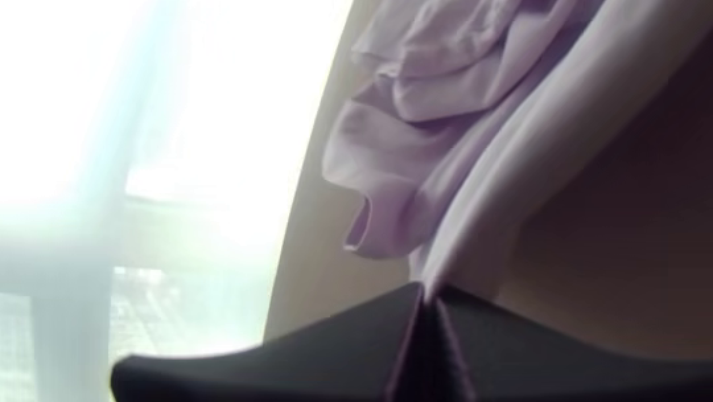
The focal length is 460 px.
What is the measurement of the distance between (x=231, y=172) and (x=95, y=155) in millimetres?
175

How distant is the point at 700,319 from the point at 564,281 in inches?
3.44

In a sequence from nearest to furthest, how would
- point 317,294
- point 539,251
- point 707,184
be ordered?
point 707,184 → point 539,251 → point 317,294

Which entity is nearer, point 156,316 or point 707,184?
point 707,184

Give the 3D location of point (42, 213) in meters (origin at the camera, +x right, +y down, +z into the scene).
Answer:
(-0.359, 0.019, 0.429)

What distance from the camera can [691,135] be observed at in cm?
19.9

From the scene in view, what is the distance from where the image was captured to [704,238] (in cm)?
19.0

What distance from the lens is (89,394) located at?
1.670 feet

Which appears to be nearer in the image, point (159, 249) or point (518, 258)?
point (518, 258)

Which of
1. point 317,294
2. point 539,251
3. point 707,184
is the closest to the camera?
point 707,184

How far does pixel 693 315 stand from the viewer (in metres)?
0.19

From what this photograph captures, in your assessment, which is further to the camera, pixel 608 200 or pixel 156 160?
pixel 156 160

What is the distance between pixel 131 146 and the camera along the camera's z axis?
47.7 cm

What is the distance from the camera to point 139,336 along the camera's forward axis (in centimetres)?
53.9

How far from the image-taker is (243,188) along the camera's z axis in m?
0.57

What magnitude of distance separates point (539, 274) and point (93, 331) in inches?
20.70

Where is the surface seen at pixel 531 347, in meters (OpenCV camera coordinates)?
(0.024, 0.021, 0.058)

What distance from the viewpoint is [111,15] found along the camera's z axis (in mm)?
418

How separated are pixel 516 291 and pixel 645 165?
0.11 metres

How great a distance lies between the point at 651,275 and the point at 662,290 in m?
0.01

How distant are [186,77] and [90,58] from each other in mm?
120

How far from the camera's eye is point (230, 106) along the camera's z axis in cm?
53.1

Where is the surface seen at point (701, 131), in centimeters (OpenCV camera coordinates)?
(18.7, -3.6, 19.5)
